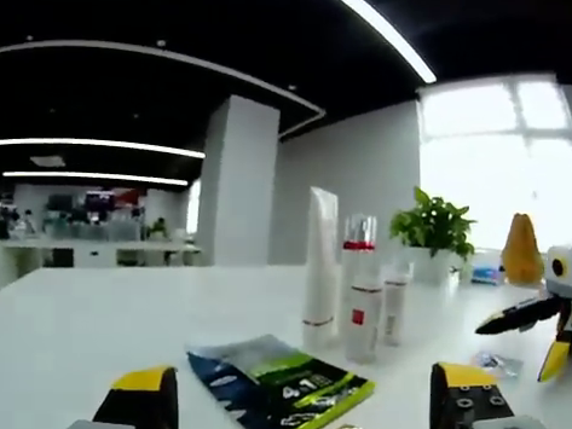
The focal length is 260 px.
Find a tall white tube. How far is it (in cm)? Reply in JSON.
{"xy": [319, 267], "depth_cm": 28.5}
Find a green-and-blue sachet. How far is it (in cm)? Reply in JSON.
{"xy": [281, 387], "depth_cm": 19.7}
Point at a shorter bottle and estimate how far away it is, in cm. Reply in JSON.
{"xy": [396, 299], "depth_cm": 30.0}
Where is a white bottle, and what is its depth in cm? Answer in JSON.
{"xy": [360, 288], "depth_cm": 25.8}
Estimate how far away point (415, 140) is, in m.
2.299
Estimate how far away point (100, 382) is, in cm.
15.0
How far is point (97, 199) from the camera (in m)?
3.341
